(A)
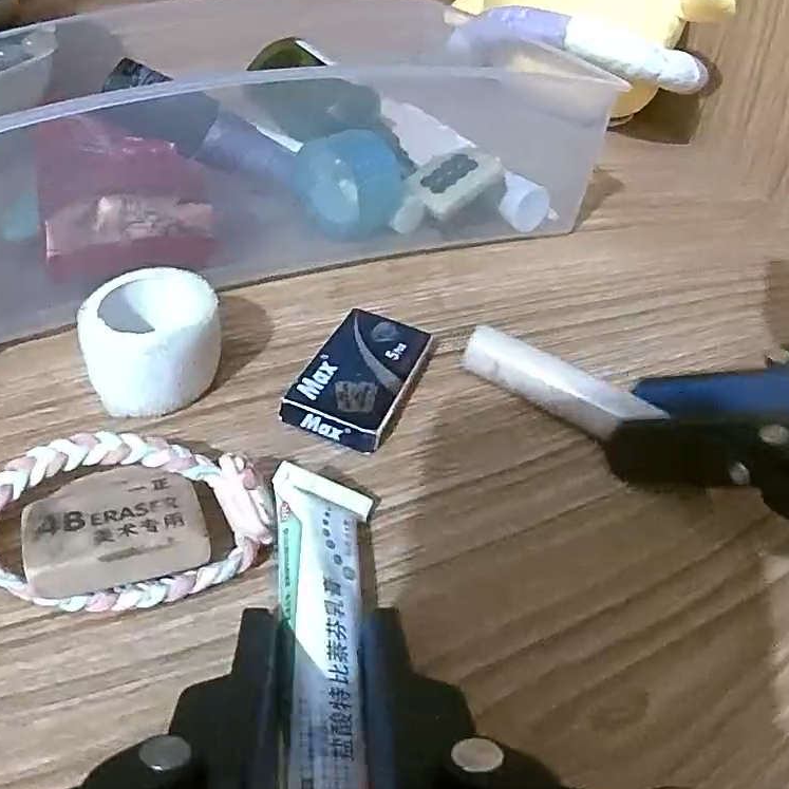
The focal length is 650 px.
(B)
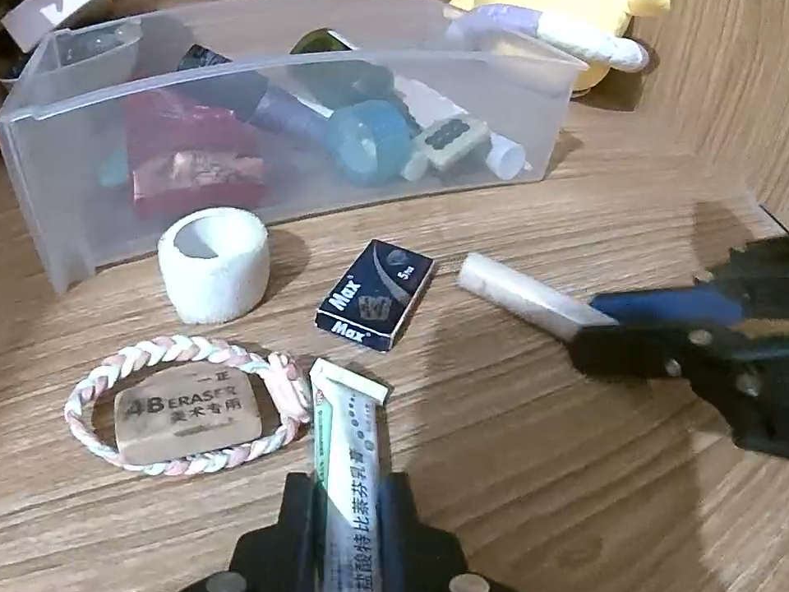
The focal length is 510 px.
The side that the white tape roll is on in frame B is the left.
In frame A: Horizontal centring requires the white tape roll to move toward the right.
